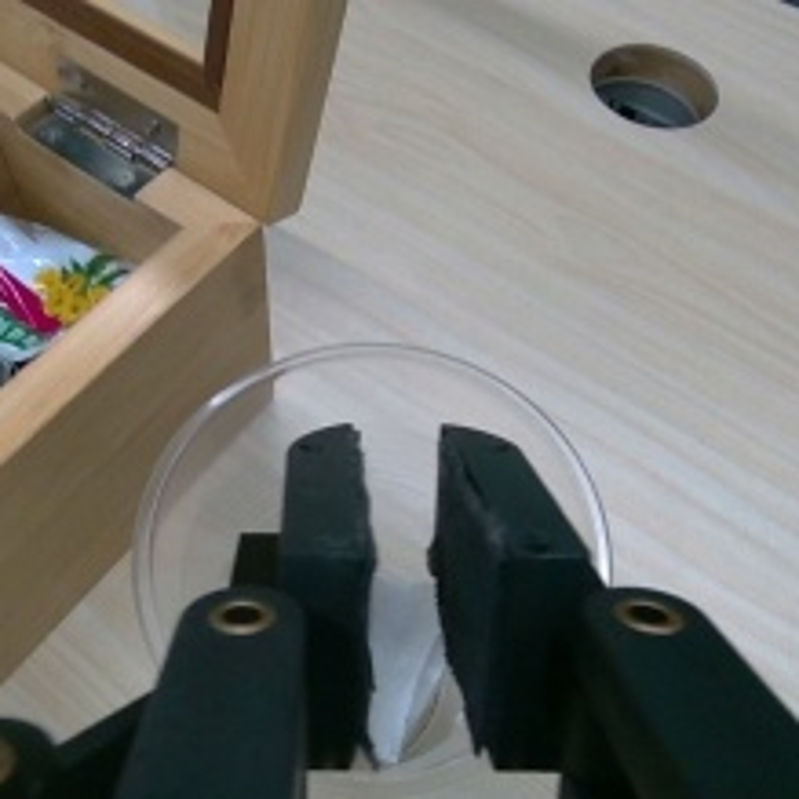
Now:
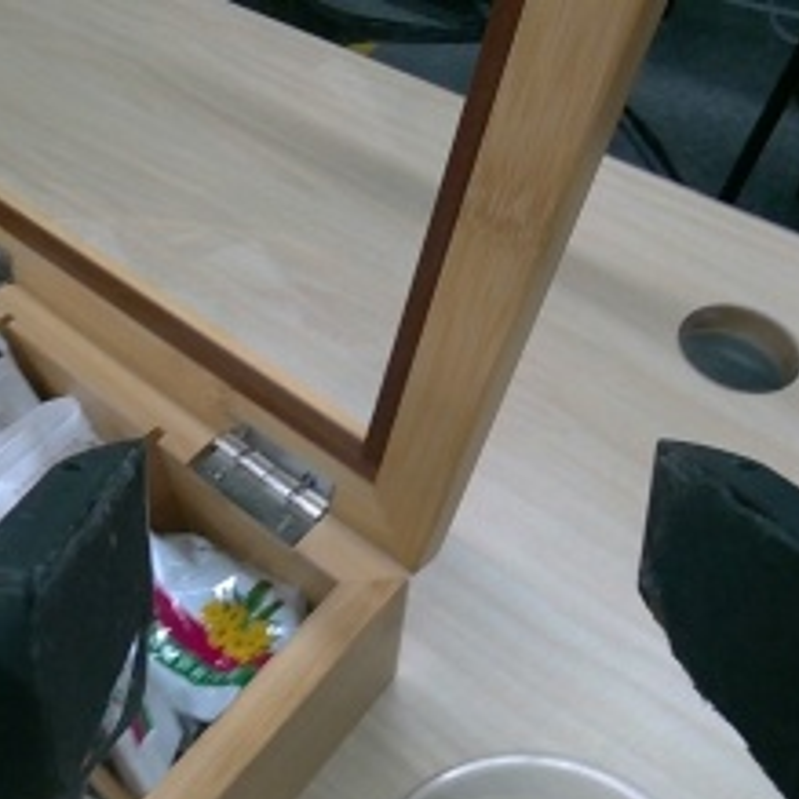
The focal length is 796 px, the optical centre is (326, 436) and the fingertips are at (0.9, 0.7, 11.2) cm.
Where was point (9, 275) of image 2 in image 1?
out of view
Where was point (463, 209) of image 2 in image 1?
out of view
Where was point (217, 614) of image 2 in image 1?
[54, 284]
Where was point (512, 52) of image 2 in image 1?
out of view
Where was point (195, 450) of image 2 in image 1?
[24, 106]
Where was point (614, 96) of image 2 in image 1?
out of view
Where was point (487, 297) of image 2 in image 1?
out of view
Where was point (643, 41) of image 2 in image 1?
out of view
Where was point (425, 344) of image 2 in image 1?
out of view
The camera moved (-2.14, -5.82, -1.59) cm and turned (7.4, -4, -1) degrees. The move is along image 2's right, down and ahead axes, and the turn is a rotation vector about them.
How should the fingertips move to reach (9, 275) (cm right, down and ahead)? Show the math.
In image 1: out of view, so can't triangulate
Depth by eye ≈ 25.7 cm
Right of the camera = (x - centre x) × depth / focal length = (9 - 326) × 25.7 / 796 = -10.2 cm
Down from the camera = (y - centre y) × depth / focal length = (275 - 436) × 25.7 / 796 = -5.2 cm
From the fingertips = (right, down, depth) - fingertips = (-10.2, -5.2, 25.7) - (0.9, 0.7, 11.2) = (-11.1, -5.9, 14.5) cm
Between the fingers? no
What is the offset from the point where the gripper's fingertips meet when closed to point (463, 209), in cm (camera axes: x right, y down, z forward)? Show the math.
In image 1: out of view, so can't triangulate
Depth by eye ≈ 14.5 cm
Right of the camera = (x - centre x) × depth / focal length = (463 - 326) × 14.5 / 796 = 2.5 cm
Down from the camera = (y - centre y) × depth / focal length = (209 - 436) × 14.5 / 796 = -4.1 cm
From the fingertips = (right, down, depth) - fingertips = (2.5, -4.1, 14.5) - (0.9, 0.7, 11.2) = (1.6, -4.8, 3.3) cm
Between the fingers? no
